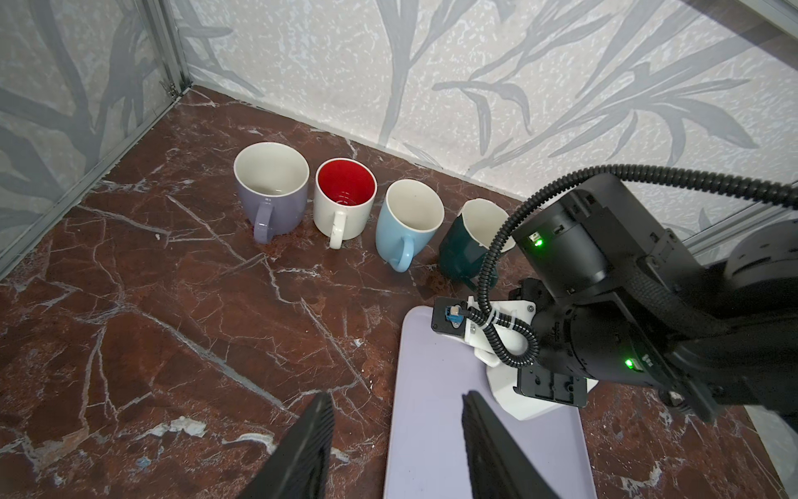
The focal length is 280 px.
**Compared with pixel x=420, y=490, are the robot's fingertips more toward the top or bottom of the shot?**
The robot's fingertips are nearer the top of the shot than pixel x=420, y=490.

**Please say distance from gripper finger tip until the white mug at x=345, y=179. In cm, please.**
About 37.0 centimetres straight-line.

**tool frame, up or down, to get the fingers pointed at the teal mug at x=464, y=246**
The gripper should go down.

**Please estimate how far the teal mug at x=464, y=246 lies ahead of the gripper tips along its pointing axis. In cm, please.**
Around 27.7 centimetres forward.

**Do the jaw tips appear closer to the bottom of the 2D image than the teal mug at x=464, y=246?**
Yes.

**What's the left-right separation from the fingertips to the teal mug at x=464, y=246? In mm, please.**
Roughly 94 millimetres to the right.

